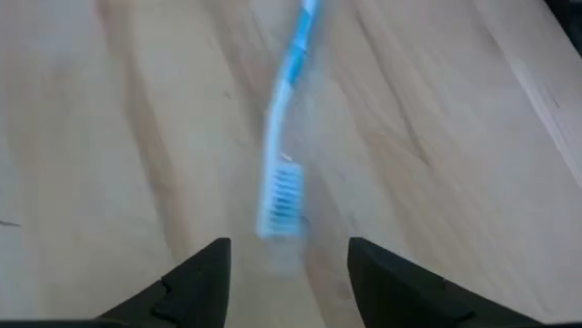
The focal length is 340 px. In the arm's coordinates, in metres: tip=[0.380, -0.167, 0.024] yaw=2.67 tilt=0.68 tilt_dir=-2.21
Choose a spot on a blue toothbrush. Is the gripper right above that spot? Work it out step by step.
Blue toothbrush: at (280, 203)
Spot straight below the gripper: (274, 257)
Error right in the picture ~ 0.003 m
Error up in the picture ~ 0.021 m
Picture right, in the arm's axes = (cos(yaw), sin(yaw)) = (cos(2.67), sin(2.67)) = (-0.891, 0.454)
Picture up, in the arm's axes = (-sin(yaw), cos(yaw)) = (-0.454, -0.891)
Move = error right * picture right + error up * picture up = 0.003 * (-0.891, 0.454) + 0.021 * (-0.454, -0.891) = (-0.012, -0.017) m
Goal = tip + move = (0.380, -0.167) + (-0.012, -0.017) = (0.368, -0.184) m
Length of the move = sqrt((-0.012)**2 + (-0.017)**2) = 0.021 m
Lined up (within 0.02 m)? 0.021 >= 0.02, so no
